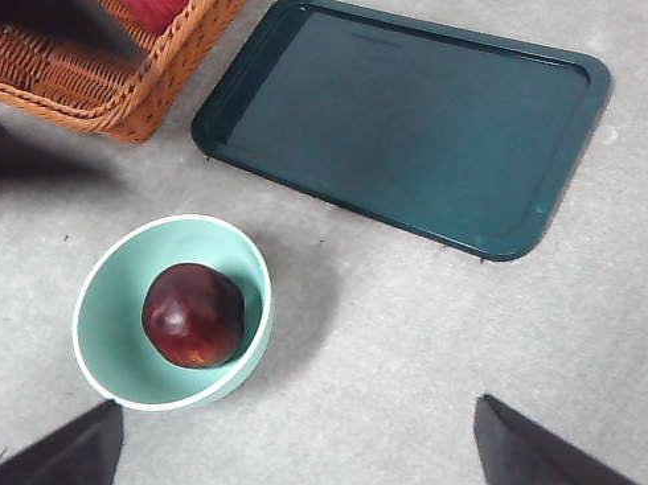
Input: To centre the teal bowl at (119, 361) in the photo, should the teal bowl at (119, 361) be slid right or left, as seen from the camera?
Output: right
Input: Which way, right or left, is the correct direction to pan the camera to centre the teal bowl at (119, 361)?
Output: left
